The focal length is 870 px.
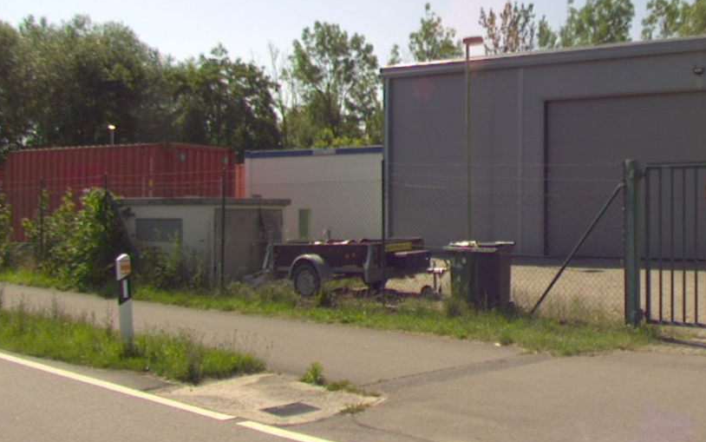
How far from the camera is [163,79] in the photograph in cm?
6382

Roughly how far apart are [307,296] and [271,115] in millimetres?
53147

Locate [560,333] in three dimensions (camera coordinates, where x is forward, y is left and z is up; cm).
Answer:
(956, -234, -123)

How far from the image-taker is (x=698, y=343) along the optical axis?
8.95 m

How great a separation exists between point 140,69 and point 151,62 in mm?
3389

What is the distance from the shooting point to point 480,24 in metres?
60.7

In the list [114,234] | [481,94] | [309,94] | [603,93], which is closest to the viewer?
[114,234]

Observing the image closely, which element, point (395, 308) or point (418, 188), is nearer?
point (395, 308)

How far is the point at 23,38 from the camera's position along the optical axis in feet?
224

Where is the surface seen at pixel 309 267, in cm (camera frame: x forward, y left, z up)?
(1383, 65, -69)

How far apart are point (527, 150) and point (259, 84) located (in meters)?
45.6

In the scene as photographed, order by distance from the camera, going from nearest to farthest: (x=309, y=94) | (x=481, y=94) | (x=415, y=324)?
(x=415, y=324) < (x=481, y=94) < (x=309, y=94)

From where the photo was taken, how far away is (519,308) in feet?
34.5

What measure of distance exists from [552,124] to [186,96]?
164 ft

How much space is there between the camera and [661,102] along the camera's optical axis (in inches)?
682

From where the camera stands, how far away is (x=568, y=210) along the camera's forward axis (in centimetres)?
1857

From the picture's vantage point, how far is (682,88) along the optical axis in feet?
55.5

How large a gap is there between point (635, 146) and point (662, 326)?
29.8ft

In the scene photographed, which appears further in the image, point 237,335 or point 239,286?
point 239,286

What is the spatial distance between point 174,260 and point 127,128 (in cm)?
4939

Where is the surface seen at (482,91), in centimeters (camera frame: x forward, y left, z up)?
(1957, -299, 288)

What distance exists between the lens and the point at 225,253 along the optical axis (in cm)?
1566

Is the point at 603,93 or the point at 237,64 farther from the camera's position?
the point at 237,64
